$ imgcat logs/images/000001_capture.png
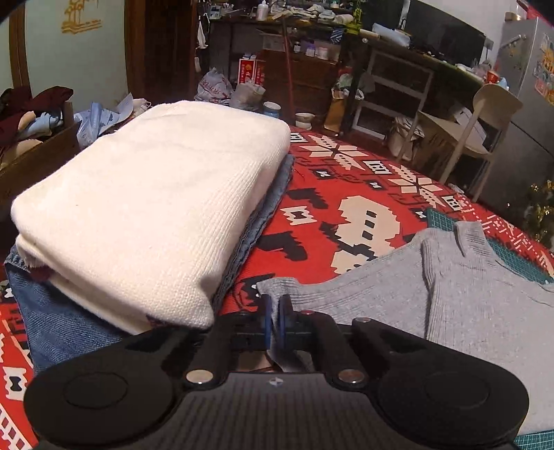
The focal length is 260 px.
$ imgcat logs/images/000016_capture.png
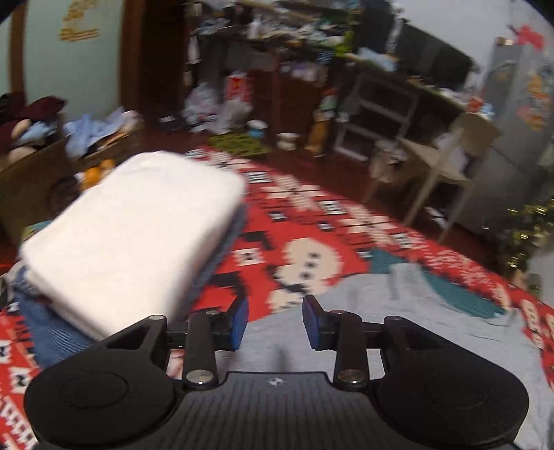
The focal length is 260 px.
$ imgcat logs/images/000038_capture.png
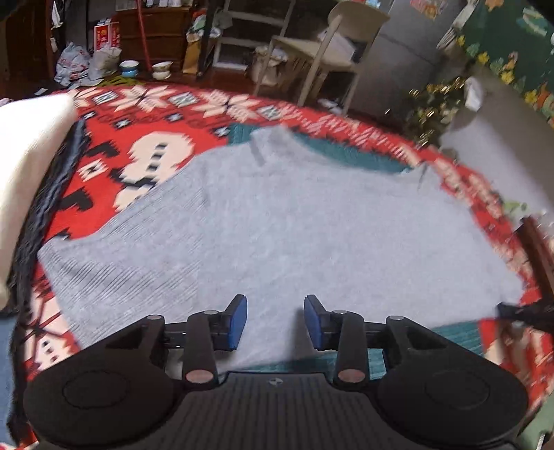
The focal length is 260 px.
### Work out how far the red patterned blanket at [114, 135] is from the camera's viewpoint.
around 23.9 cm

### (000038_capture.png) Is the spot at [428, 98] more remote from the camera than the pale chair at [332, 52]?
yes

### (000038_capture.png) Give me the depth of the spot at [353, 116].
around 153.4 cm

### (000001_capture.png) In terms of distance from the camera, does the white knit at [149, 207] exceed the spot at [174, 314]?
yes

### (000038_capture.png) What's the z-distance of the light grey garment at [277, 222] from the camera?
around 22.4 cm

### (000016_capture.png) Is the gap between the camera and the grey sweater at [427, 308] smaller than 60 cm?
yes

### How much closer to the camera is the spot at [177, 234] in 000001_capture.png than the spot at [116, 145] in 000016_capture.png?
90.8 cm

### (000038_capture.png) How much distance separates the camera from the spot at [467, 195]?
around 39.4 cm

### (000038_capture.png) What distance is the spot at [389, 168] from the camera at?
around 34.2 cm

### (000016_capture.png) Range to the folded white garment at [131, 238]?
around 17.9 cm

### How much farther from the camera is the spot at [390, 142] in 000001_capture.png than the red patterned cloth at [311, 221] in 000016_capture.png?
117.1 cm

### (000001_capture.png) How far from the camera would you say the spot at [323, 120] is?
around 159.8 cm

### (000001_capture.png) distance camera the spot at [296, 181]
around 27.7 cm

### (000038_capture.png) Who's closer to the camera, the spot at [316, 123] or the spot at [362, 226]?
the spot at [362, 226]

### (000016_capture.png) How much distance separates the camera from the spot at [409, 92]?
around 138.1 cm

